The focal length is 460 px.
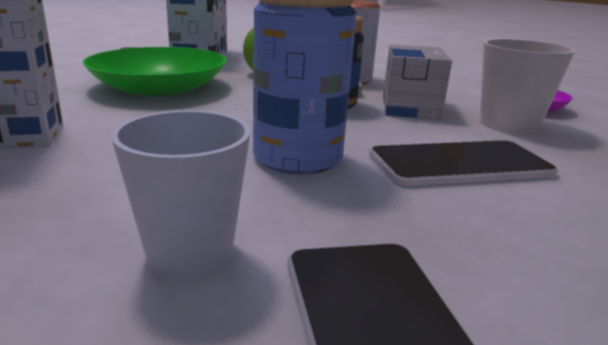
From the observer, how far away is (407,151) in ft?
1.360

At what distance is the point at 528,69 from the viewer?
460 millimetres

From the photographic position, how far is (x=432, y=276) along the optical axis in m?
0.266

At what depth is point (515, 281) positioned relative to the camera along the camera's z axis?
0.267m

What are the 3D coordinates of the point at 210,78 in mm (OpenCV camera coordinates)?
(-117, -118, 568)

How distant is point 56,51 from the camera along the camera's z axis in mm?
787

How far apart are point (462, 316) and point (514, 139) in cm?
30.0

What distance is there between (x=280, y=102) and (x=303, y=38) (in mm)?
51

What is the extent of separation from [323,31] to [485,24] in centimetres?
125.6

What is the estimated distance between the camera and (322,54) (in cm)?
33.5

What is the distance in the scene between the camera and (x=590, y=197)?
1.213 feet

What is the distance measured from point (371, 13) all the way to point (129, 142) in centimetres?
46.0

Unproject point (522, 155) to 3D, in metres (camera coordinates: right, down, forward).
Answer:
(0.196, -0.015, 0.421)

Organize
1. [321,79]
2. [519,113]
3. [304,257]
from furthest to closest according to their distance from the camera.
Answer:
[519,113] → [321,79] → [304,257]

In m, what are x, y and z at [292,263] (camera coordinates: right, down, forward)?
(-0.007, 0.050, 0.256)

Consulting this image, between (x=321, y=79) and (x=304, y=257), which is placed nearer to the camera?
(x=304, y=257)

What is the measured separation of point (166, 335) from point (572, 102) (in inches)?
24.28

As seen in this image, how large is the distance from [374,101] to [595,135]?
24.4cm

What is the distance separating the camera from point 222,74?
684 mm

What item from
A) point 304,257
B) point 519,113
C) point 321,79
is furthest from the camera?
point 519,113

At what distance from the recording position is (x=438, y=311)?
0.228m

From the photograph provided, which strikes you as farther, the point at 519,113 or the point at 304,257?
the point at 519,113
